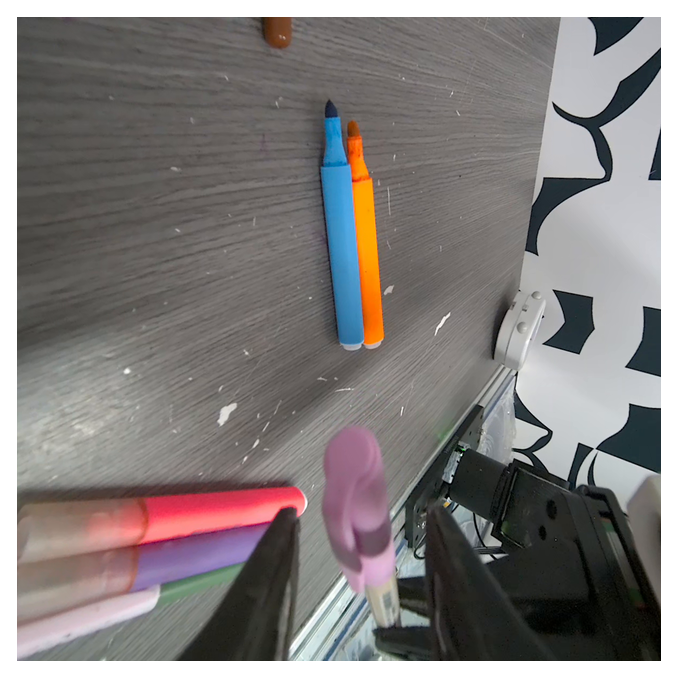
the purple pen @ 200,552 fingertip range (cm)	10.2
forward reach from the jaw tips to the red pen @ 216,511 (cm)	4.8
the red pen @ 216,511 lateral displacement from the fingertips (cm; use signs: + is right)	-6.3
